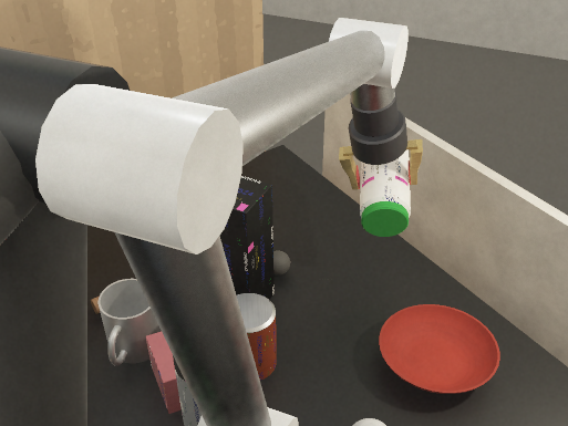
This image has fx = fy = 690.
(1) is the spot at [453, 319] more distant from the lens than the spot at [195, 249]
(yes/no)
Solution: yes
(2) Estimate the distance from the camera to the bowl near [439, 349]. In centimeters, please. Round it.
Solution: 100 centimeters
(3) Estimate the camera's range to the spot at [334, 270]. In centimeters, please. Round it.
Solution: 114 centimeters
